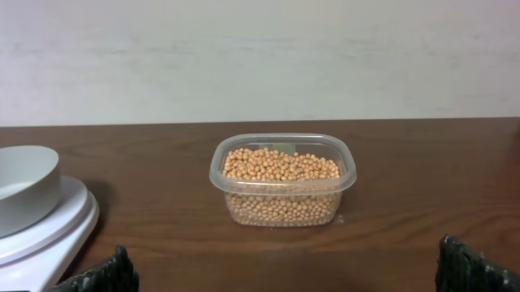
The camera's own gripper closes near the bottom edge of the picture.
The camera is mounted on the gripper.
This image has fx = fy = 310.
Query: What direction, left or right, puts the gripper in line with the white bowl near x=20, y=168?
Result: Left.
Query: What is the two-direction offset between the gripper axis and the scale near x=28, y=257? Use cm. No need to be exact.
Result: Left by 24 centimeters / down by 12 centimeters.
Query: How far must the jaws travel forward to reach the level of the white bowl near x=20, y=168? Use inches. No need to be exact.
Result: About 9 inches.
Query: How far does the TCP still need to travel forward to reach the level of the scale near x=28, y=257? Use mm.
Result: About 149 millimeters.
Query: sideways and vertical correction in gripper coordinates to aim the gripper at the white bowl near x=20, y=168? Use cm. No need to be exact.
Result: Left by 30 centimeters / down by 7 centimeters.
